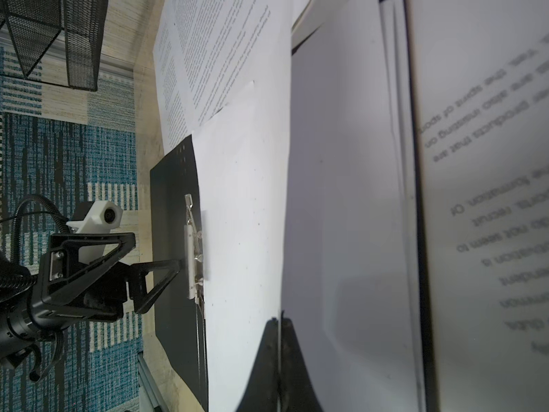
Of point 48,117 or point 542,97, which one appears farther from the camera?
point 48,117

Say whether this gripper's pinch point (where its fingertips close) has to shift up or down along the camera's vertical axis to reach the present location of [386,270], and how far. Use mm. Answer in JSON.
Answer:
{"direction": "up", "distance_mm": 22}

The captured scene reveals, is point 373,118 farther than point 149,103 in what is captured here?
No

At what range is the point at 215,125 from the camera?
0.229m

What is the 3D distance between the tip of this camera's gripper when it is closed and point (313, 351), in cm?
6.0

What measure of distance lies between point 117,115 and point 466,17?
788 mm

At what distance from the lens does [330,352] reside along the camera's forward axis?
0.130 meters

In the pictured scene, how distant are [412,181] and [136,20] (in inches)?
26.51

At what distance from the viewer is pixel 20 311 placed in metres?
0.251

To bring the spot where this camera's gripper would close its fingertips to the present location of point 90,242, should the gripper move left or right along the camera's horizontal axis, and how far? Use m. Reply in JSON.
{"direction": "left", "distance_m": 0.190}

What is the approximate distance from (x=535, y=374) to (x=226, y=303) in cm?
19.1

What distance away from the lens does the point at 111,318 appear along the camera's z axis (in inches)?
11.24

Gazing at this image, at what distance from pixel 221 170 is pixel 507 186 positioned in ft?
0.635

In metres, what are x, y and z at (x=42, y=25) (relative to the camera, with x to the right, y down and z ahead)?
(-0.482, -0.352, 0.484)

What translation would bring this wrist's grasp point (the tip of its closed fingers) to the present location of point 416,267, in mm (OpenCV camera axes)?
(58, -25, 0)

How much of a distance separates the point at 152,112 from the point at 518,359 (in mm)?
537

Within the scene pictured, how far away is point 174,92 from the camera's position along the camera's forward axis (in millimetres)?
339

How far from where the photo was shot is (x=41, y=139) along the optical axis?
1.832ft

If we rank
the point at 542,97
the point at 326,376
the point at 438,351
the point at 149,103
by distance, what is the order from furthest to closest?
1. the point at 149,103
2. the point at 326,376
3. the point at 438,351
4. the point at 542,97

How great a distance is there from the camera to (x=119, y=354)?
61.2 cm

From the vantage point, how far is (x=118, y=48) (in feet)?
1.960

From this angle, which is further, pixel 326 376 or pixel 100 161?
pixel 100 161

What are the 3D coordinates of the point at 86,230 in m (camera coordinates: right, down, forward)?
(-0.237, 0.028, 0.296)

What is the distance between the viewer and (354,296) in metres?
0.117

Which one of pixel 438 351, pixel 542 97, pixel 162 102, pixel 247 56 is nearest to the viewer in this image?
pixel 542 97

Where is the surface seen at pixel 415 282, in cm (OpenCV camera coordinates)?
(5.9, 3.0, 9.6)
